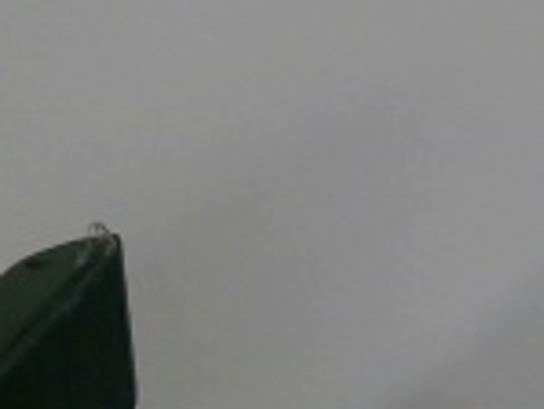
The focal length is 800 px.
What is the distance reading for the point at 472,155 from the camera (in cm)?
18.5

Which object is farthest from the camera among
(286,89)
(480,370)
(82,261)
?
(286,89)

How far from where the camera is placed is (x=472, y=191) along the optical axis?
0.179 m

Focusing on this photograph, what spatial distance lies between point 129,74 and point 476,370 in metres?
0.124

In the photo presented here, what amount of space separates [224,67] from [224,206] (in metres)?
0.047

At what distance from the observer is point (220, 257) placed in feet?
0.590

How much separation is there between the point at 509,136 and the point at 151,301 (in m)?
0.092

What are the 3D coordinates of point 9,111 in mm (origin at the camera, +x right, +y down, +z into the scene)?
(-68, -24, 219)

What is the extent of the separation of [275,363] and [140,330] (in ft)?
0.101

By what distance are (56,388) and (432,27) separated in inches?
6.38

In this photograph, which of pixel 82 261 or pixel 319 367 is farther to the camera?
pixel 319 367

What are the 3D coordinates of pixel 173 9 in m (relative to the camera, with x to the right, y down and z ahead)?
(-0.027, -0.056, 0.235)

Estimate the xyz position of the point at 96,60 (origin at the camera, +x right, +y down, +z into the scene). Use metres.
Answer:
(-0.047, -0.039, 0.226)

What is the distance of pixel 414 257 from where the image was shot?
17.1 cm

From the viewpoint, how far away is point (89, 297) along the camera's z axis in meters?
0.088

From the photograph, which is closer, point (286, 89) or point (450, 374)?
point (450, 374)

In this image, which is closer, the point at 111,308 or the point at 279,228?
the point at 111,308

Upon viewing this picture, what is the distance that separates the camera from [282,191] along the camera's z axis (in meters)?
0.188

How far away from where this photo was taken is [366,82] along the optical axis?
0.672 feet

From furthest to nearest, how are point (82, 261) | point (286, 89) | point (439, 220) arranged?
point (286, 89), point (439, 220), point (82, 261)

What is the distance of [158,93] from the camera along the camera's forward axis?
8.47 inches

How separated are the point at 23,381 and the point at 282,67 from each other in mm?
151

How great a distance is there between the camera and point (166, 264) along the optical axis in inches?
7.14
